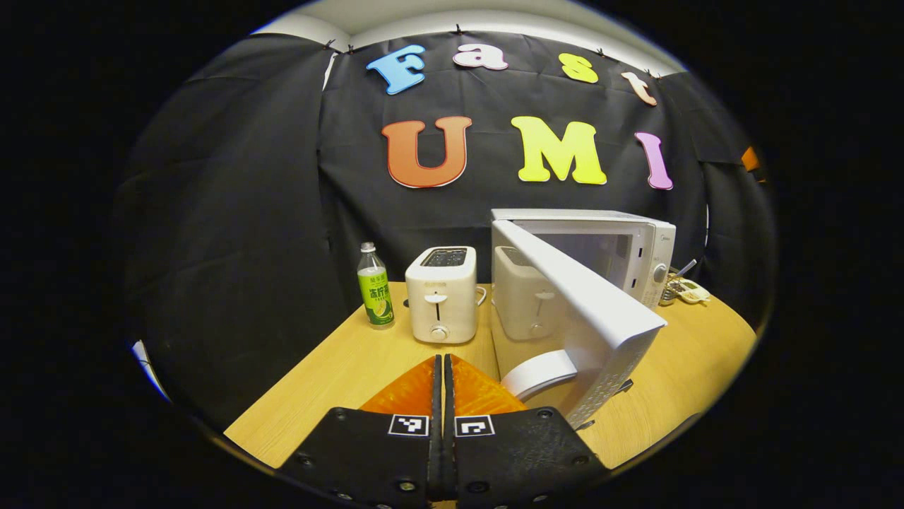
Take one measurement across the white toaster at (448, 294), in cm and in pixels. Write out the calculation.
True size ≈ 11.5 cm
Edges: (408, 296), (475, 294)
Size in pixels = √((475 - 408)² + (296 - 294)²) = 67 px
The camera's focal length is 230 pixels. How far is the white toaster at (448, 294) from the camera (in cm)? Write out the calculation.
Depth = focal length · true size / size in pixels = 230 · 11.5 / 67 = 39.5 cm
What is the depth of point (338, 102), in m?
0.605
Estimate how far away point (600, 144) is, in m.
0.628
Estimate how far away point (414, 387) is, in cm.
9.7
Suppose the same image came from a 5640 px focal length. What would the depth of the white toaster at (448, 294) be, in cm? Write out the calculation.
Depth = focal length · true size / size in pixels = 5640 · 11.5 / 67 = 968.1 cm
